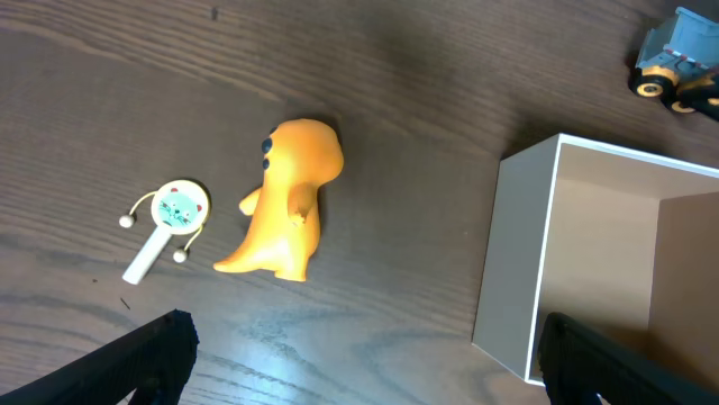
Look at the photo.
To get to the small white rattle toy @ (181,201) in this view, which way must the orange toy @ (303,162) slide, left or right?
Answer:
left
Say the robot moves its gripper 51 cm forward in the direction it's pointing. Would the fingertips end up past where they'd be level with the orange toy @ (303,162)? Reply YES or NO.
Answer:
YES
